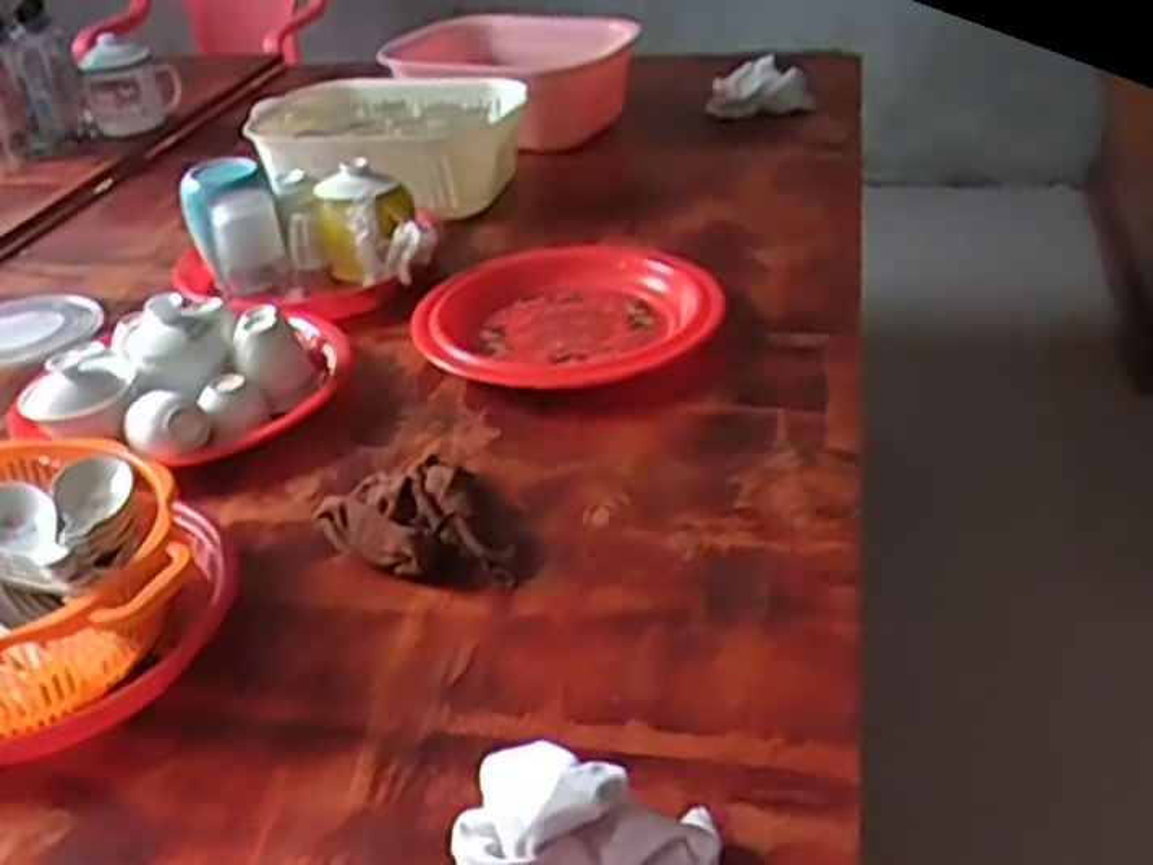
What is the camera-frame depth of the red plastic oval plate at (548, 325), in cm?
98.6
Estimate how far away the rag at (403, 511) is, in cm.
76.4
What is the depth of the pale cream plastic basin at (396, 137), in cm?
129.7
